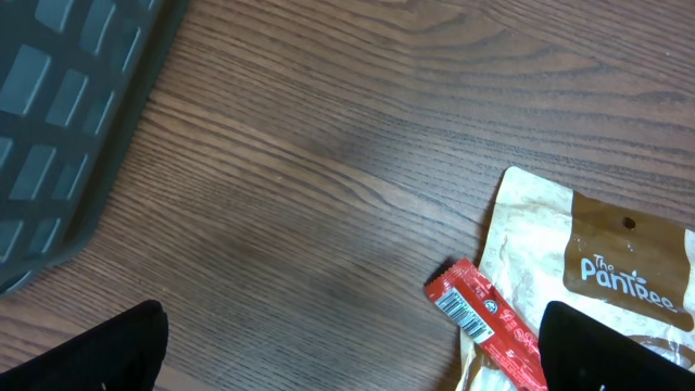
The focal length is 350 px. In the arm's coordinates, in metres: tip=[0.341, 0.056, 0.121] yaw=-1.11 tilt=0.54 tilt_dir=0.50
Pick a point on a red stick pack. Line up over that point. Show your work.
Red stick pack: pixel (462, 292)
Spot straight below the gripper: (352, 266)
Error right in the image: about 0.064 m
Error up in the image: about -0.013 m
Image right, in the arm's axes = (cos(yaw), sin(yaw)) = (cos(-1.11), sin(-1.11)) = (0.445, -0.896)
Image up, in the arm's axes = (-sin(yaw), cos(yaw)) = (0.896, 0.445)
Move = error right * image right + error up * image up = 0.064 * (0.445, -0.896) + (-0.013) * (0.896, 0.445) = (0.017, -0.063) m
Goal = tip + move = (0.341, 0.056) + (0.017, -0.063) = (0.358, -0.007) m
Distance to move = sqrt(0.017^2 + (-0.063)^2) = 0.065 m
Already lined up (within 0.02 m)? 0.065 >= 0.02, so no
